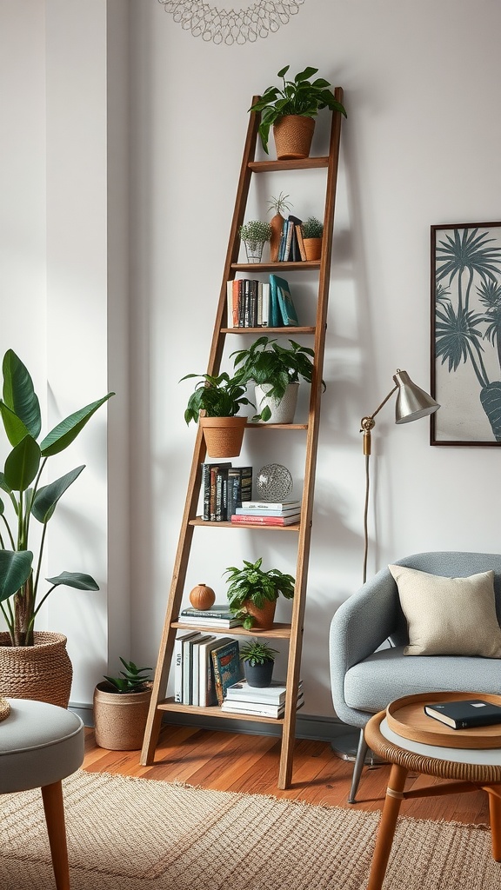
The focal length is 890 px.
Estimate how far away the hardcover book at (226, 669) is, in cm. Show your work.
Endpoints: (216, 648), (222, 704)
Physical size ≈ 20.8 cm
Size in the image = √((222 − 216)² + (704 − 648)²) = 56 px
Depth = focal length × physical size ÷ size in the image = 890 × 20.8 ÷ 56 = 330.6 cm
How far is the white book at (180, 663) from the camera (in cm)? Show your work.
Endpoints: (192, 631), (175, 702)
Physical size ≈ 27.1 cm
Size in the image = √((192 − 175)² + (702 − 631)²) = 73 px
Depth = focal length × physical size ÷ size in the image = 890 × 27.1 ÷ 73 = 330.4 cm
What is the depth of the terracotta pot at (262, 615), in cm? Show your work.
Endpoints: (244, 607), (276, 607)
Physical size ≈ 11.4 cm
Size in the image = 276 − 244 = 32 px
Depth = focal length × physical size ÷ size in the image = 890 × 11.4 ÷ 32 = 317.1 cm
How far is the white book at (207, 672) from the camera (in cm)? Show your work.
Endpoints: (215, 637), (199, 706)
Physical size ≈ 25.9 cm
Size in the image = √((215 − 199)² + (706 − 637)²) = 71 px
Depth = focal length × physical size ÷ size in the image = 890 × 25.9 ÷ 71 = 324.7 cm
